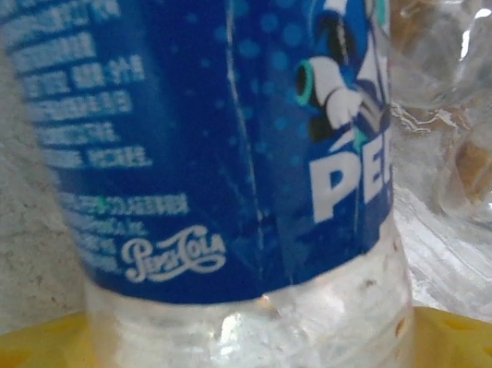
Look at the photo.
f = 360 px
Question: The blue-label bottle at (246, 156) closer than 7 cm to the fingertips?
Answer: yes

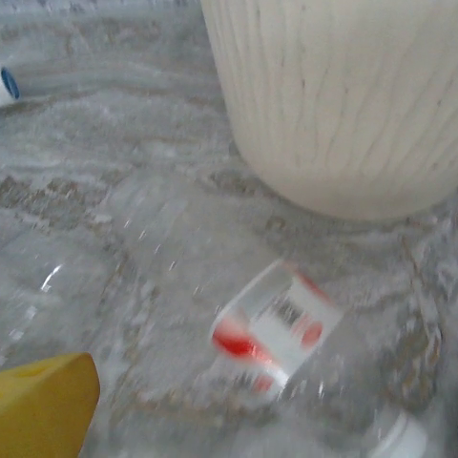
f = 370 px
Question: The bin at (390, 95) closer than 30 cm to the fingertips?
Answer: yes

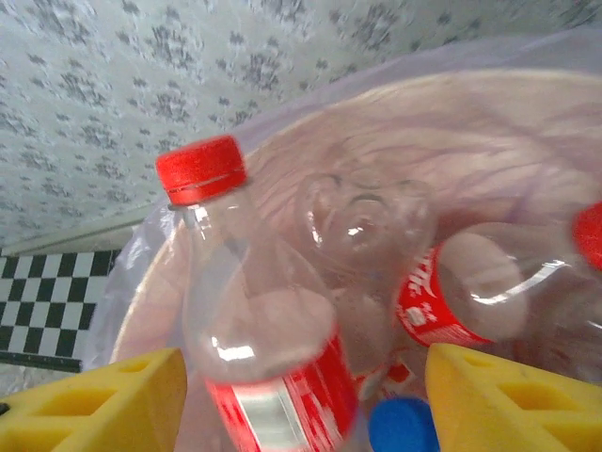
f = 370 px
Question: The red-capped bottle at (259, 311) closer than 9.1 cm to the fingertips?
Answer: yes

